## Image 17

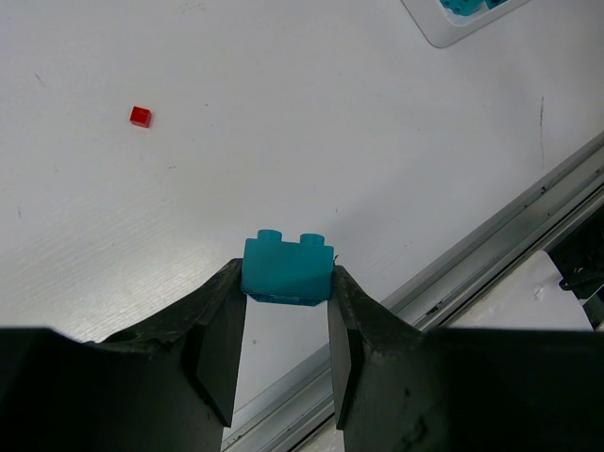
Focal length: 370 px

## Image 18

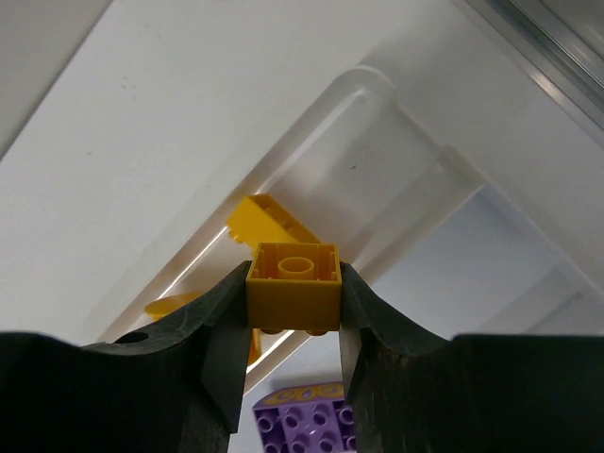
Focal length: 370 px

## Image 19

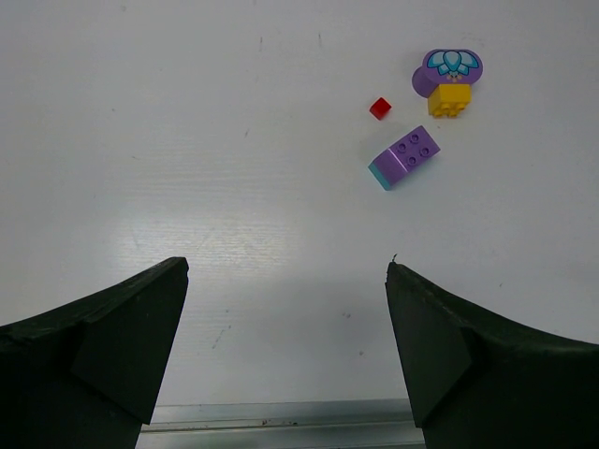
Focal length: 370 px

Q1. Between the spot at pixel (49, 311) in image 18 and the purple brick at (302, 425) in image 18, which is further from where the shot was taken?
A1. The spot at pixel (49, 311) in image 18.

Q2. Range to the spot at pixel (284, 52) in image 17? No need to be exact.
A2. 16 inches.

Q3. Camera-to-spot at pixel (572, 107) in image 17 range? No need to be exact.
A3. 20 inches.

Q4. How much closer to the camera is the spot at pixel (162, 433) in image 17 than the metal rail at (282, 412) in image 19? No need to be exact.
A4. 11 inches.

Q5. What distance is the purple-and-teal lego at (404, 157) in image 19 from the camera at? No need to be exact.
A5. 14 inches.

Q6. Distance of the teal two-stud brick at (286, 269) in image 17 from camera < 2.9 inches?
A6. No.

